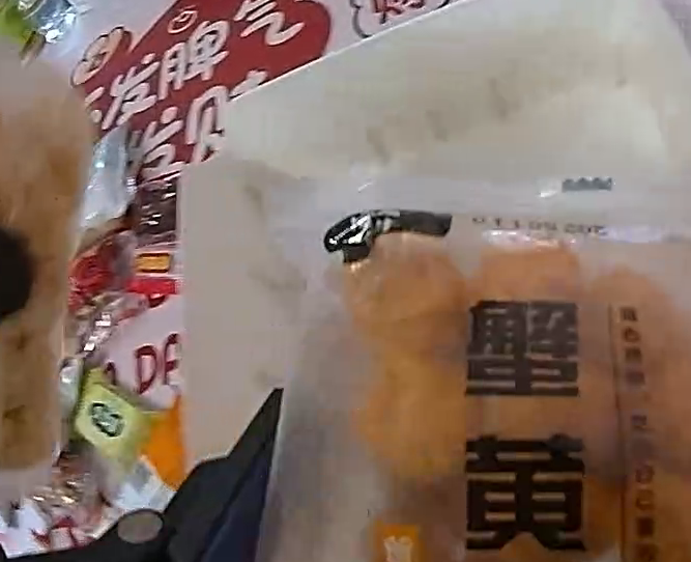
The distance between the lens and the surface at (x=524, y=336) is 8.8 cm.
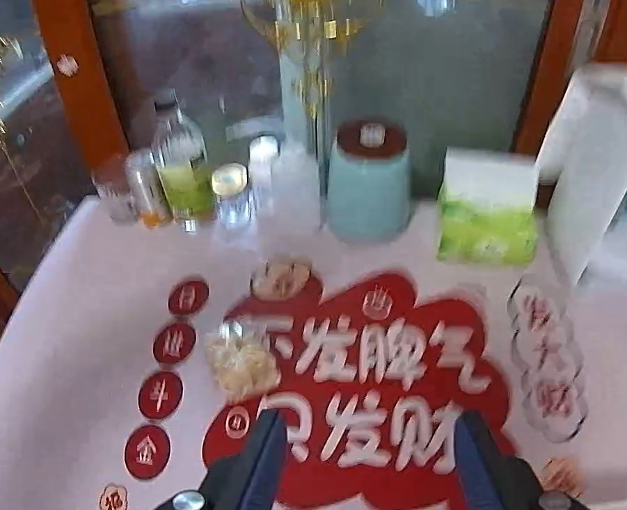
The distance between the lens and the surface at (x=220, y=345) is 44.9 cm.
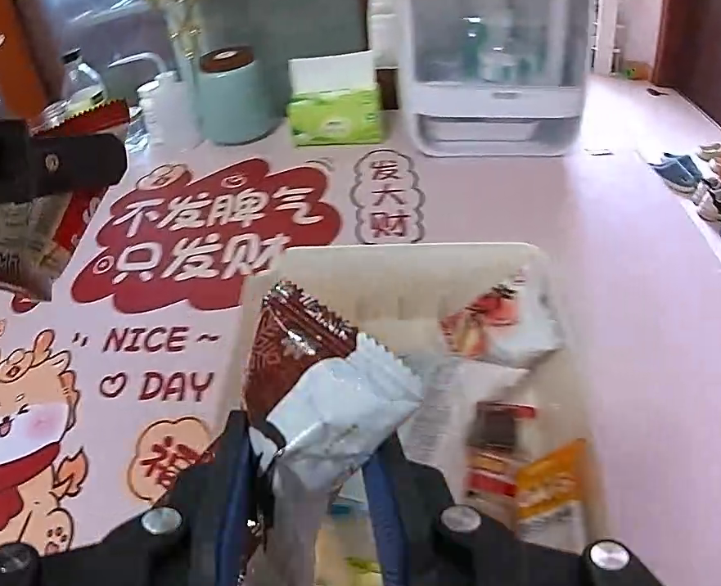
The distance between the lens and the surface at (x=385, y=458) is 10.1 cm.
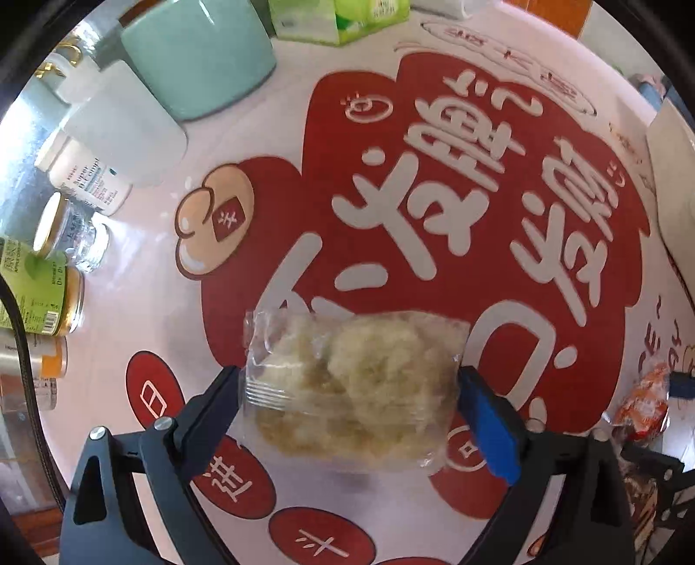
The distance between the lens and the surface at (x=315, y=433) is 9.0 cm.
